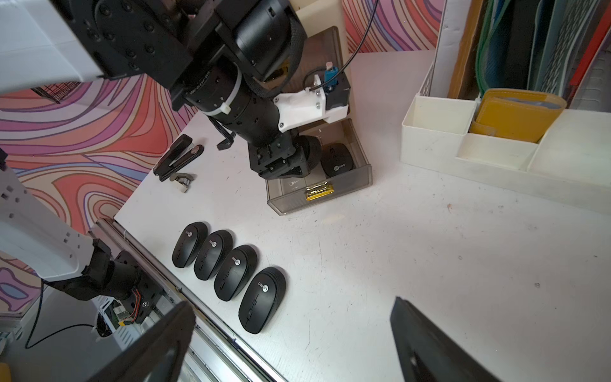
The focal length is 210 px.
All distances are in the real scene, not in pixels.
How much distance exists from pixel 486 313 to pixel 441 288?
5.1cm

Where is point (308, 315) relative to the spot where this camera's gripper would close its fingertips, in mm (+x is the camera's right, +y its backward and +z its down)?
(21, -247, 136)

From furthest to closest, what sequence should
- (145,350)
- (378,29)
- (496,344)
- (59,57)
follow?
(378,29)
(496,344)
(59,57)
(145,350)

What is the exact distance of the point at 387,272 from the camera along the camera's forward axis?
33.4 cm

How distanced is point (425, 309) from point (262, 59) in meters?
0.36

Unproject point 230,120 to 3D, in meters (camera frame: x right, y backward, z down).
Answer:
(-0.074, -0.246, -0.075)

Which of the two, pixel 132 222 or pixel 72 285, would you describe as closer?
pixel 72 285

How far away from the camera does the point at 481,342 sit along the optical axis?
264 millimetres

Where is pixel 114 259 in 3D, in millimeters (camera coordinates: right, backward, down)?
(-463, -547, 165)

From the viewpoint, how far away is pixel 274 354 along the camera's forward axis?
33.3 centimetres

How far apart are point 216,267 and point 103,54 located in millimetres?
353

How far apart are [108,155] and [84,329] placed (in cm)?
42.7

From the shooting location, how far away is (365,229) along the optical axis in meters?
0.38

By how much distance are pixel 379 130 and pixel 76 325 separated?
2.618 ft

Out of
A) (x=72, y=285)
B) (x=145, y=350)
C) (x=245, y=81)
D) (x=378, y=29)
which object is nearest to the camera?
(x=145, y=350)

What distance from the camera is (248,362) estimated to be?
0.34 metres

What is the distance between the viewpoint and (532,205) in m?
0.32

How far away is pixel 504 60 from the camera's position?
0.28 meters

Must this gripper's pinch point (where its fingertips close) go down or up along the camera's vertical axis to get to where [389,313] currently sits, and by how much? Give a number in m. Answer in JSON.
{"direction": "down", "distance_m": 0.115}

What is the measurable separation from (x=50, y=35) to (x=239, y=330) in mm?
401

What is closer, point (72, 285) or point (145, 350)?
point (145, 350)

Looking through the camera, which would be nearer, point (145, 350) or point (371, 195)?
point (145, 350)

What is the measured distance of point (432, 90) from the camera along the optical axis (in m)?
0.42

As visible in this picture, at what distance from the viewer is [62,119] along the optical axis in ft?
1.79

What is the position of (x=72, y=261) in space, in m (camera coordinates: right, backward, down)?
(-0.369, -0.355, 0.110)

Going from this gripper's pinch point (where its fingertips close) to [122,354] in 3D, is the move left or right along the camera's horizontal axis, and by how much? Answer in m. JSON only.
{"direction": "left", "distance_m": 0.055}

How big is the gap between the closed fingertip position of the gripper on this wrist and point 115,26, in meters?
0.21
